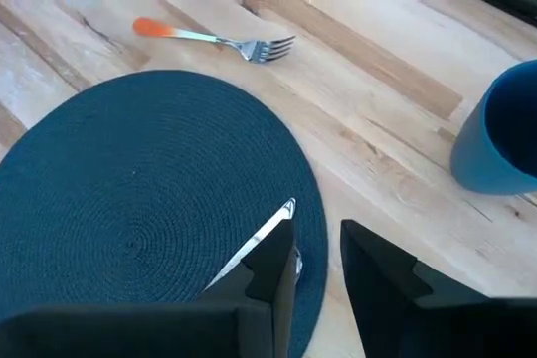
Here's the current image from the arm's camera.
Would you say the blue cup located at (531, 125) is less than 4 inches from the gripper's fingertips? Reply YES or NO.
NO
